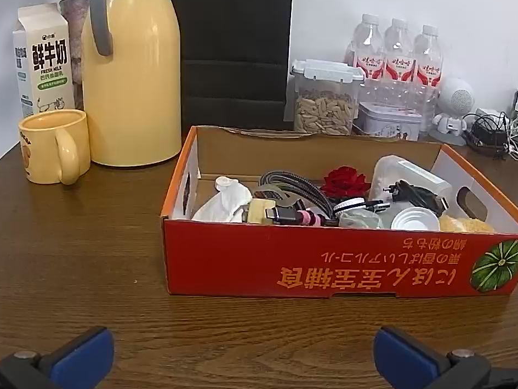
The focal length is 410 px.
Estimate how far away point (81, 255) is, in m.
0.362
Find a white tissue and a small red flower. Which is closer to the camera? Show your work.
White tissue: at (224, 207), depth ≈ 33.9 cm
Small red flower: at (343, 182), depth ≈ 45.0 cm
Compare the depths: 33.9 < 45.0
Closer to the camera: white tissue
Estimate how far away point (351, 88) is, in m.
0.614
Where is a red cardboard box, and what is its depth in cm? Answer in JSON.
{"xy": [209, 259], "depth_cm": 30.1}
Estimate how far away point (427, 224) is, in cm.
30.9
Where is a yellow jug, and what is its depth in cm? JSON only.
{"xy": [130, 31], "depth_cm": 45.0}
